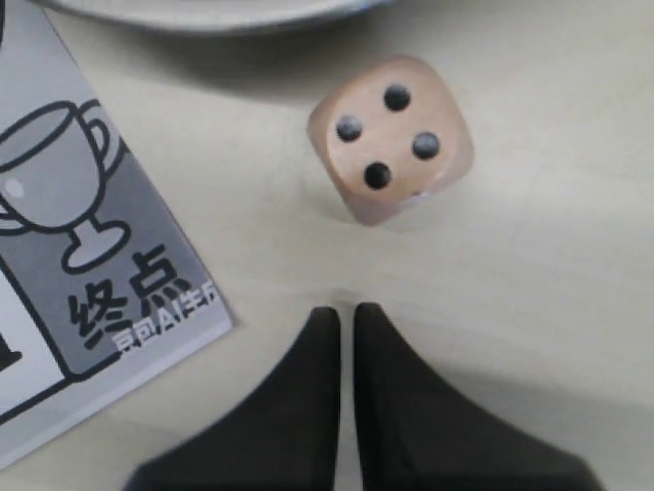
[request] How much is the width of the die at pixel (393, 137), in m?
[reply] About 0.029m
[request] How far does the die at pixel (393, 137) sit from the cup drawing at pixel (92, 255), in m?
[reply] About 0.090m
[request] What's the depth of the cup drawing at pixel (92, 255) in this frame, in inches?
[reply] About 5.5in
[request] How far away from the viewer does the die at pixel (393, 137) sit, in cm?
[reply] About 10.3cm
